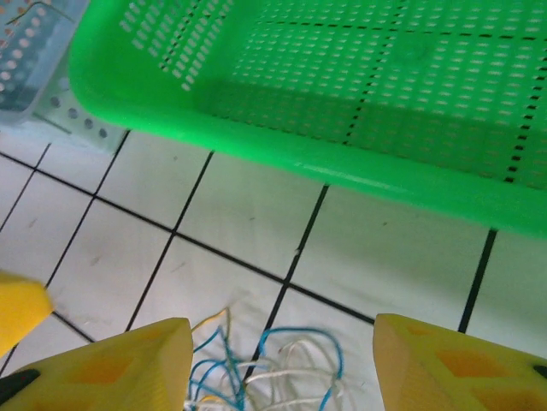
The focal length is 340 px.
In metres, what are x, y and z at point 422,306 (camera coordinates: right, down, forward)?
(0.082, 0.054, 0.185)

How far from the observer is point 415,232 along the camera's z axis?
19.8 cm

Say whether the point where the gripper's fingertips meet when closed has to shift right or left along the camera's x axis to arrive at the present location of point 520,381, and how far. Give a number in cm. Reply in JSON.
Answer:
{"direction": "right", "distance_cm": 4.1}

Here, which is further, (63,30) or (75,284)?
(63,30)

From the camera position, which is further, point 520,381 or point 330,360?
point 330,360

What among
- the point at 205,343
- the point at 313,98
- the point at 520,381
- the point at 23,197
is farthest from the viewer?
the point at 23,197

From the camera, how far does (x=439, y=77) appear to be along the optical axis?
8.58 inches

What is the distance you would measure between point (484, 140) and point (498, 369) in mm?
172

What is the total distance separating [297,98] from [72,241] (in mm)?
229

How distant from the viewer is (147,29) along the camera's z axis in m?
0.24

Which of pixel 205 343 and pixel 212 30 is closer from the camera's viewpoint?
pixel 205 343

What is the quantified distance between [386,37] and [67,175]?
0.31 metres

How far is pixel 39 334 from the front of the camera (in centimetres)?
27.5

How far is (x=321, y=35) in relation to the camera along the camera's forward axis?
26.2 centimetres

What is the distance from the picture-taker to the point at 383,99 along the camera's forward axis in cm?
22.7

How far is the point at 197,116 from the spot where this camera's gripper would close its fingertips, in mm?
107

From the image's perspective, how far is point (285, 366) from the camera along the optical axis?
7.90 inches

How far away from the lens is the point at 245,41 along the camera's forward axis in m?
0.29

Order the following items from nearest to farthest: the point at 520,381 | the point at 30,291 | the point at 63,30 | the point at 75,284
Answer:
the point at 520,381, the point at 30,291, the point at 75,284, the point at 63,30

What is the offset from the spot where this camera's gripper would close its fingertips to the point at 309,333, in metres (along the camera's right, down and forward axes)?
(0.020, 0.040, 0.109)

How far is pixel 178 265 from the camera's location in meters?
0.25

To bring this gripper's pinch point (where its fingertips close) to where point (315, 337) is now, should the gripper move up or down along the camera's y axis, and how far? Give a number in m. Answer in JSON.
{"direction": "down", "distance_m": 0.042}

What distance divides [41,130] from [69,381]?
0.28m

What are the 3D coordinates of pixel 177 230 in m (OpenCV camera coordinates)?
(-0.074, 0.017, 0.259)

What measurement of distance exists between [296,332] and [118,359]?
0.15 m

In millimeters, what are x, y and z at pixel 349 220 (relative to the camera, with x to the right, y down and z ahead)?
(49, 7, 214)

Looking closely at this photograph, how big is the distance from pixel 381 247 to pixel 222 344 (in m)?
0.12
